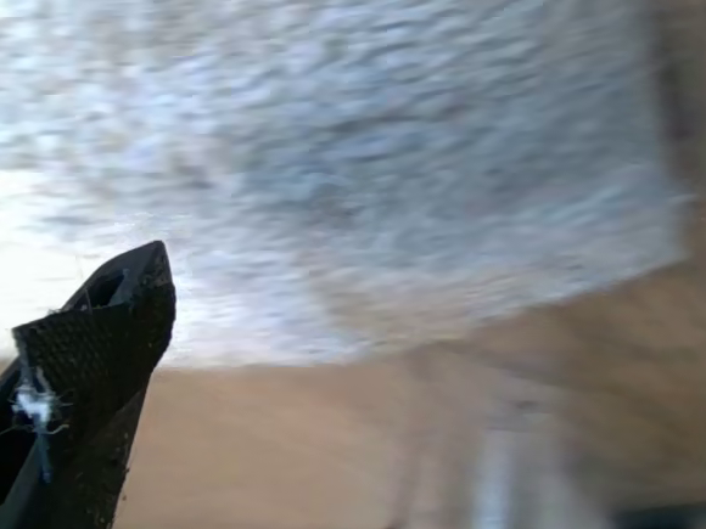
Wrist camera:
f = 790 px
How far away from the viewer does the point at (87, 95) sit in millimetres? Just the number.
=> 176
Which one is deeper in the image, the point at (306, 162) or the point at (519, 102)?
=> point at (306, 162)
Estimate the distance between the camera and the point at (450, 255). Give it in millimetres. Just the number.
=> 227
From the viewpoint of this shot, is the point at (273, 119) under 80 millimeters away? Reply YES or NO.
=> NO
